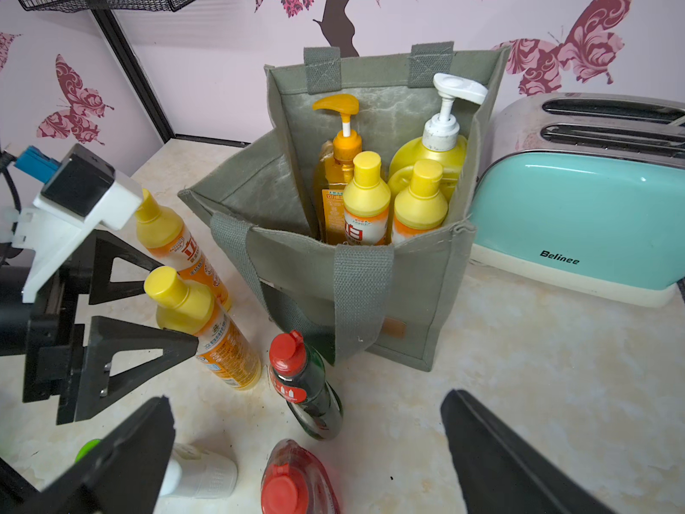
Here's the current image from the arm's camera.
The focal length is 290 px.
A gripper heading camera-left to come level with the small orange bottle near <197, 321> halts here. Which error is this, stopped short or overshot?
stopped short

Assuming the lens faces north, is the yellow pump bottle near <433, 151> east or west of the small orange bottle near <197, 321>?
east

